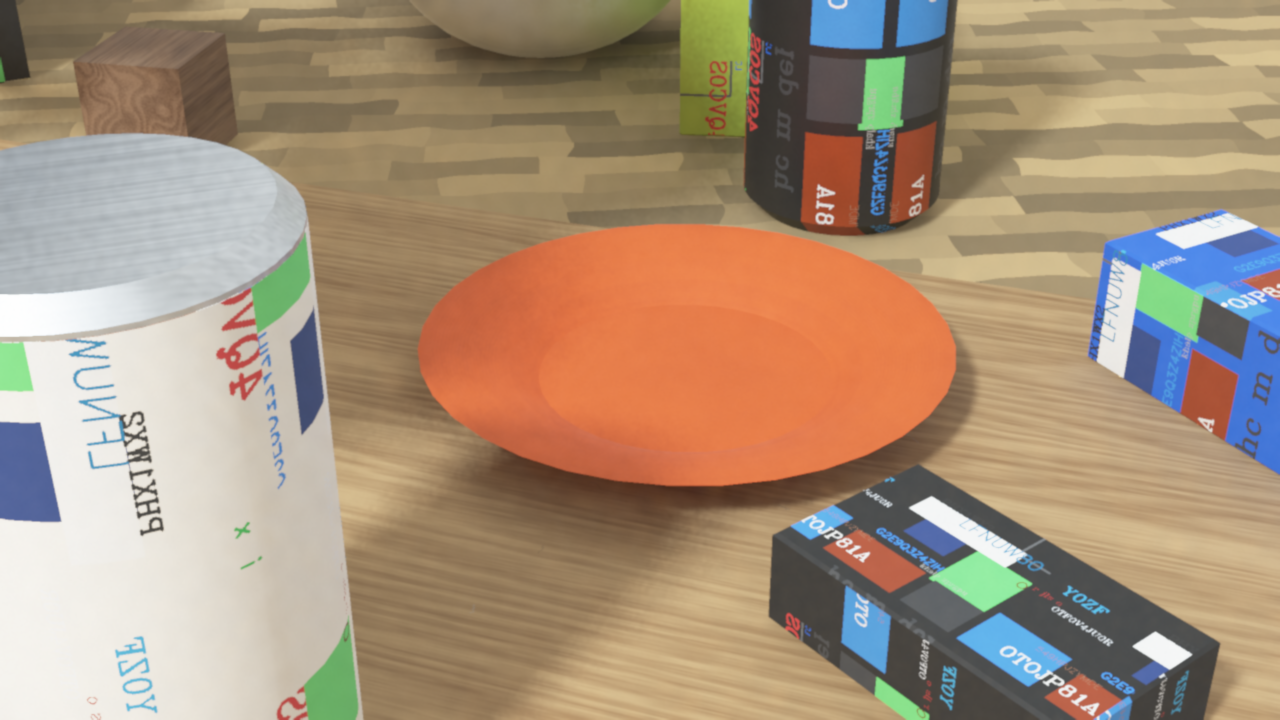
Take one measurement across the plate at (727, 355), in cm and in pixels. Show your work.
True size ~ 13.8 cm
Edge pixels: (418, 355), (955, 355)
Size in pixels = 955 - 418 = 537 px
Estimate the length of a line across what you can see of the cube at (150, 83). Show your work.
True size ~ 5.3 cm
Edge pixels: (76, 79), (231, 89)
Size in pixels = sqrt((231 - 76)**2 + (89 - 79)**2) = 155 px
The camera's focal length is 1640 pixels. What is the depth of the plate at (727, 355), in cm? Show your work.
Depth = focal length * true size / size in pixels = 1640 * 13.8 / 537 = 42.1 cm
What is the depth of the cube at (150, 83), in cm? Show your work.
Depth = focal length * true size / size in pixels = 1640 * 5.3 / 155 = 56.1 cm
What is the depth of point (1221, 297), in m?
0.405
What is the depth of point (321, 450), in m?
0.261
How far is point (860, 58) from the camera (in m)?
0.486
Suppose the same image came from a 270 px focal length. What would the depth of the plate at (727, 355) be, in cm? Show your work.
Depth = focal length * true size / size in pixels = 270 * 13.8 / 537 = 6.9 cm
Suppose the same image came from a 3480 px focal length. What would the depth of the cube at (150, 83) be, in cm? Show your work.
Depth = focal length * true size / size in pixels = 3480 * 5.3 / 155 = 119.0 cm
